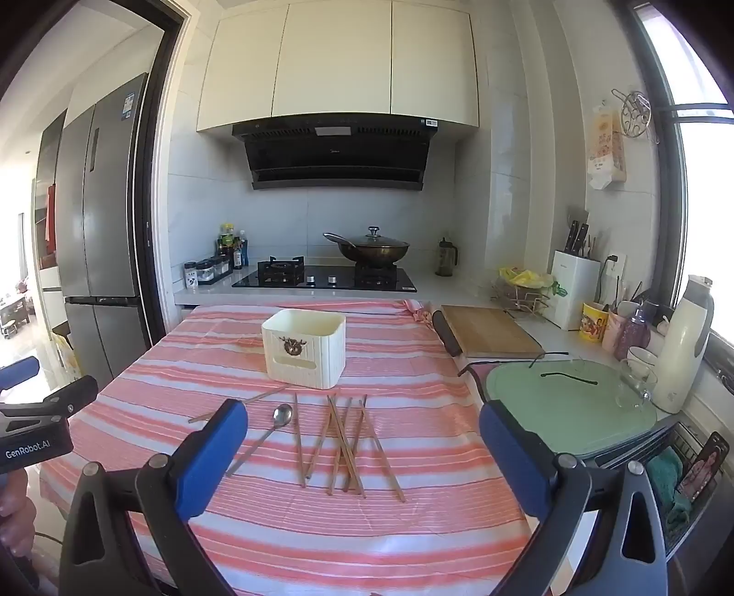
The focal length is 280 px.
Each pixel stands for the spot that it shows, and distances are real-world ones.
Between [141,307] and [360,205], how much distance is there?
1.181 meters

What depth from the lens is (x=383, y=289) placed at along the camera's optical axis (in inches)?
42.49

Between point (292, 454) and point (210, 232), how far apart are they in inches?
49.17

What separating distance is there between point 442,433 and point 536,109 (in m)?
1.189

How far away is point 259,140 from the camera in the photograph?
1.061 m

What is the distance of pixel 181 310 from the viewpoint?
101.2cm

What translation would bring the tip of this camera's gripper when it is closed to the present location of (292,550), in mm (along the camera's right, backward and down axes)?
(-83, -111, 239)

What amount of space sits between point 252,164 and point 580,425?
61.00 inches

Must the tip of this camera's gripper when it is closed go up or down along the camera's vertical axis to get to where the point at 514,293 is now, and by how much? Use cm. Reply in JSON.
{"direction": "up", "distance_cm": 11.7}

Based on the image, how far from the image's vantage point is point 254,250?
4.870 feet

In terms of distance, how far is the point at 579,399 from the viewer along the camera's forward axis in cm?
39.6

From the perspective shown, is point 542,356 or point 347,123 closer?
point 542,356

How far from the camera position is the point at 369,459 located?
400mm

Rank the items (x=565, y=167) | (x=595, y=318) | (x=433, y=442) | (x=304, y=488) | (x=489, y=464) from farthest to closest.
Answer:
(x=565, y=167), (x=595, y=318), (x=433, y=442), (x=489, y=464), (x=304, y=488)

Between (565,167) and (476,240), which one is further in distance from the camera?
(476,240)

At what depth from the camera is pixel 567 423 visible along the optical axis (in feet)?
1.143

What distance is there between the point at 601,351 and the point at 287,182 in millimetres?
1501

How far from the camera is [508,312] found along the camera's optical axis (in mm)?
862

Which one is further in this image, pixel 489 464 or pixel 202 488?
pixel 489 464

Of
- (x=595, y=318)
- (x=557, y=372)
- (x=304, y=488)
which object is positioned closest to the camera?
(x=304, y=488)

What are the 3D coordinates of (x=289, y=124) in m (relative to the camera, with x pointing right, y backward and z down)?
(-0.300, -0.940, -0.798)

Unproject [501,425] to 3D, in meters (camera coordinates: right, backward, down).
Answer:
(0.052, -0.091, 0.041)

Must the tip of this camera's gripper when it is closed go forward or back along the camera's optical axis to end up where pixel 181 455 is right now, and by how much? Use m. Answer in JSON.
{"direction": "back", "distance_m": 0.061}

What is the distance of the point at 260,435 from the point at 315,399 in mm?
140

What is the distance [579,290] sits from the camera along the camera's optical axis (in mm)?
708

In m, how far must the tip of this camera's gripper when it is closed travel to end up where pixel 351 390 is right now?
0.458

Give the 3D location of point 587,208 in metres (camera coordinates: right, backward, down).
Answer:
(0.833, -0.734, -0.399)
